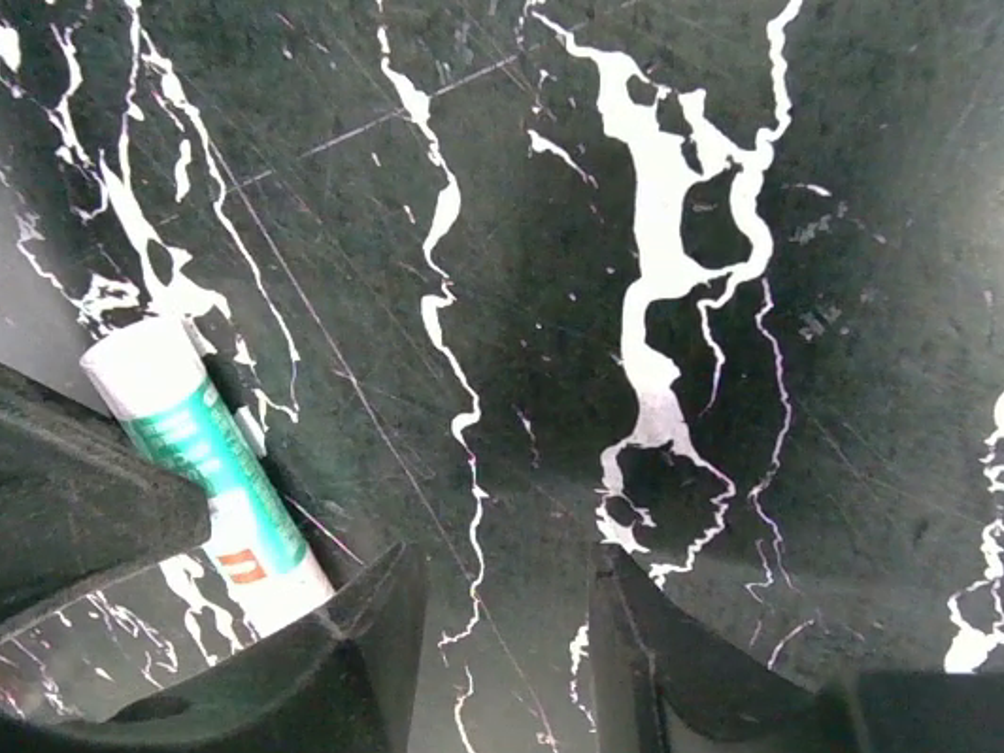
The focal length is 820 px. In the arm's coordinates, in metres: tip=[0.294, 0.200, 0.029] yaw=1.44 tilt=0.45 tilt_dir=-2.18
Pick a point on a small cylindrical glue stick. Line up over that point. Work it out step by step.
Small cylindrical glue stick: pixel (140, 363)
Where the gripper would land: (534, 506)
Error right in the picture ≈ -0.071 m
Error up in the picture ≈ 0.027 m
Picture right, in the arm's axes = (cos(yaw), sin(yaw)) = (cos(1.44), sin(1.44)) = (0.130, 0.991)
Picture up, in the arm's axes = (-sin(yaw), cos(yaw)) = (-0.991, 0.130)
Move = error right * picture right + error up * picture up = -0.071 * (0.130, 0.991) + 0.027 * (-0.991, 0.130) = (-0.036, -0.067) m
Target = tip + move = (0.294, 0.200) + (-0.036, -0.067) = (0.258, 0.133) m
Distance to move = sqrt((-0.036)^2 + (-0.067)^2) = 0.076 m
Lined up already (within 0.02 m)? 0.076 >= 0.02, so no
